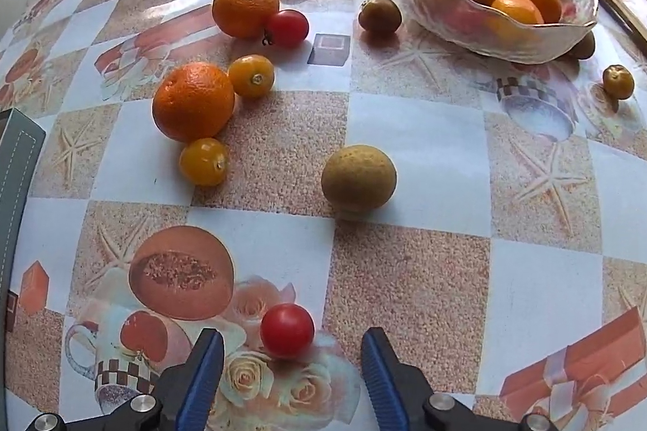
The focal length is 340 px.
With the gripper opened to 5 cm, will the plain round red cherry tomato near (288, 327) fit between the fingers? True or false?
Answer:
true
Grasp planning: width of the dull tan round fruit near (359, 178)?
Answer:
2.7 cm
